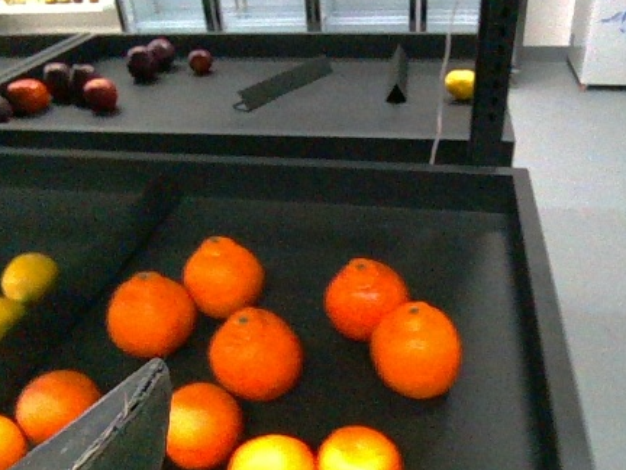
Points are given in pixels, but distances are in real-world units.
Measured point to point, pixel 205,269 and pixel 526,459 are 16.2 inches apart.
Pixel 168,351 and pixel 229,374 sit about 4.7 inches from each other.
Comparing pixel 526,459 with pixel 481,100, the object at greater depth is pixel 481,100.
As far as I can tell, pixel 168,351 is 26.3 inches from the camera.
The distance from pixel 481,100 to pixel 531,392 is 17.8 inches.
